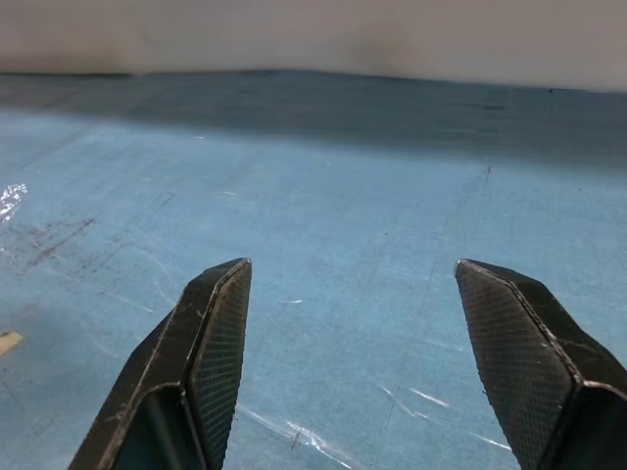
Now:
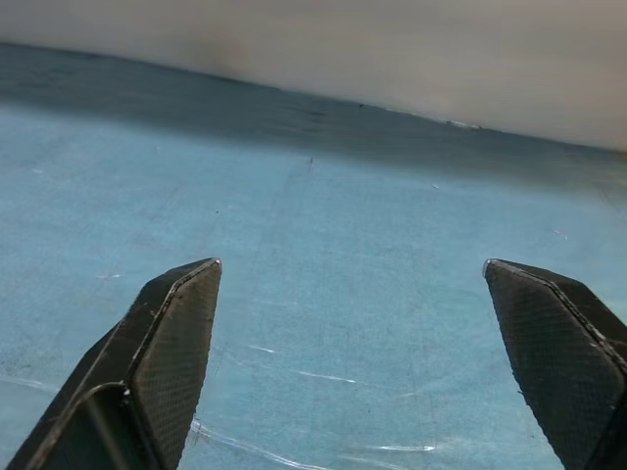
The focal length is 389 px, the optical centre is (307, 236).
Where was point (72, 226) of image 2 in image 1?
[257, 249]
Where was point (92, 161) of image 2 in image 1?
[271, 180]
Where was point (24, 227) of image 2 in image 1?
[221, 249]
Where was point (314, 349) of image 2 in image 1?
hidden
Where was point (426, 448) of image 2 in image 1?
out of view
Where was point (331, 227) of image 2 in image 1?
[515, 255]
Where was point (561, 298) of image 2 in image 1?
on the gripper
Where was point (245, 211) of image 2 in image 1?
[415, 233]
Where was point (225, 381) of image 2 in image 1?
[398, 431]
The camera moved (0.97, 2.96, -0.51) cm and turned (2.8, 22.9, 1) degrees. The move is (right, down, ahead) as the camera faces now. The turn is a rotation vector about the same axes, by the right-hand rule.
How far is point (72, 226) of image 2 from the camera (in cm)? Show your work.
Same point in image 1: (257, 249)
Lens distortion: small
Without the rotation = (257, 249) rotated by (-2.8, -22.9, -1) degrees = (80, 274)
Shift in y = 274 - 226 = 48 px
Pixels from centre = 274 - 236 = 38 px
Depth = (focal length × move down - pixels from centre × move ahead) / shift = (389 × 2.96 - 38 × (-0.51)) / 48 = (1151.44 - (-19.38)) / 48 = 1170.82 / 48 = 24.4 cm
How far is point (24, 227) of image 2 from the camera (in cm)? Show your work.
Same point in image 1: (221, 249)
Lens distortion: small
Without the rotation = (221, 249) rotated by (-2.8, -22.9, -1) degrees = (31, 276)
Shift in y = 276 - 227 = 49 px
Pixels from centre = 276 - 236 = 40 px
Depth = (focal length × move down - pixels from centre × move ahead) / shift = (389 × 2.96 - 40 × (-0.51)) / 49 = (1151.44 - (-20.4)) / 49 = 1171.84 / 49 = 23.9 cm
